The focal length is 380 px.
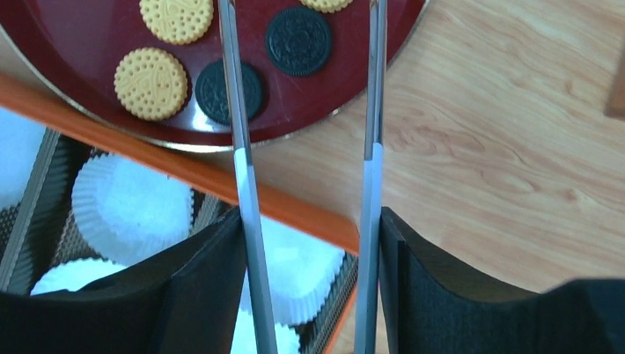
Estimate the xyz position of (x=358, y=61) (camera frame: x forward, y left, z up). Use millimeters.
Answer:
(264, -33, 82)

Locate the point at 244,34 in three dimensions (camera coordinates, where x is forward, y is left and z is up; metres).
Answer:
(0.261, 0.047, 0.099)

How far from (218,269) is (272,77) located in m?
0.19

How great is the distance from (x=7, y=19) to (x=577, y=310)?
0.33 metres

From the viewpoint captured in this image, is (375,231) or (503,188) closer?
(375,231)

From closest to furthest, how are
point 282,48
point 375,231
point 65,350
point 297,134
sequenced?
point 65,350
point 375,231
point 282,48
point 297,134

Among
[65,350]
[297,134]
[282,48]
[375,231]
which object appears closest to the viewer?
[65,350]

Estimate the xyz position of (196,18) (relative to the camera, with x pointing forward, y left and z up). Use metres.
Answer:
(0.250, 0.077, 0.105)

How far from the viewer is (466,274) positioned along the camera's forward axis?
0.08 meters

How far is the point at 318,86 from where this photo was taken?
0.875 feet

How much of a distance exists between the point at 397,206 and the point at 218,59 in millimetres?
167

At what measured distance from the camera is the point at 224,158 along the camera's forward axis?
27.1 cm

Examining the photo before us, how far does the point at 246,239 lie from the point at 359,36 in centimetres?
18.7

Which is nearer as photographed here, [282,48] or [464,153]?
[282,48]

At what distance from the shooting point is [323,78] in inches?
10.46

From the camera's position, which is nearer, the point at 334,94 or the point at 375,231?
the point at 375,231

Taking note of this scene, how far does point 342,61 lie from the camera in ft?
0.87

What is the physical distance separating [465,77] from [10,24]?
0.31 metres

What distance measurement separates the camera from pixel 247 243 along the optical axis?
12.8 cm

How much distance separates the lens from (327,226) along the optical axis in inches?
9.91

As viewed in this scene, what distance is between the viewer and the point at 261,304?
0.12 meters

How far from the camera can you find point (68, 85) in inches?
10.03

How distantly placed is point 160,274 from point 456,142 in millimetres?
246
